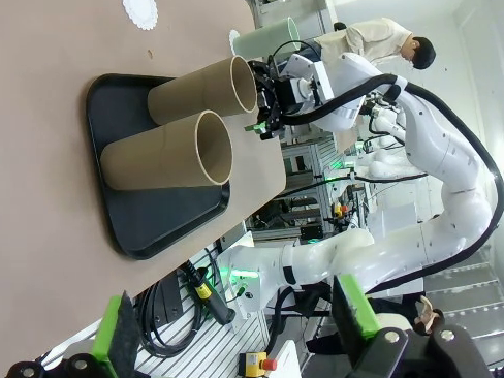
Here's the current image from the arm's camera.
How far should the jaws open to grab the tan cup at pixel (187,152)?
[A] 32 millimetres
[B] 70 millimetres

B

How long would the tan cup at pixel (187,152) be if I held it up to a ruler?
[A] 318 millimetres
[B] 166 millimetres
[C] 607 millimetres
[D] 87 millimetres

B

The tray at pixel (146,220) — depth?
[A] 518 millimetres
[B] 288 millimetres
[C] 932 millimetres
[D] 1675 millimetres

A

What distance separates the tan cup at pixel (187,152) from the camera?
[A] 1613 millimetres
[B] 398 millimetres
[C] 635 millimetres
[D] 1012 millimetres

B

